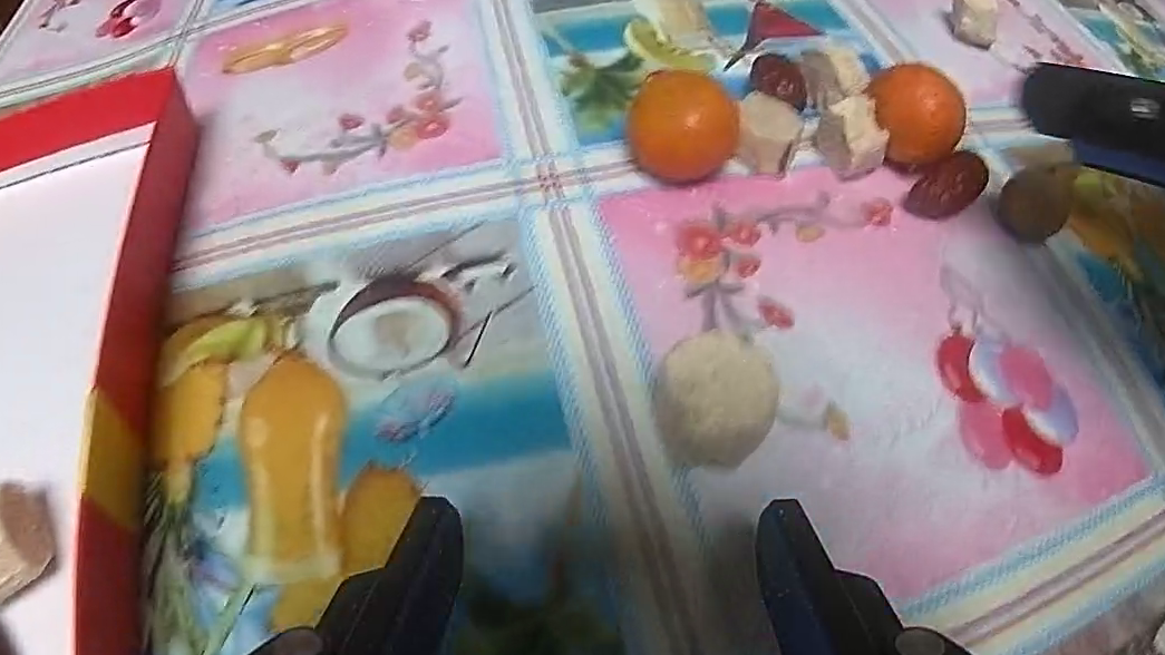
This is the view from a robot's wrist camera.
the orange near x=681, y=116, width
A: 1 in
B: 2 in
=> A
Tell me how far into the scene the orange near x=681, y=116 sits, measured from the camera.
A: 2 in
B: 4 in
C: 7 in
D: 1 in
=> C
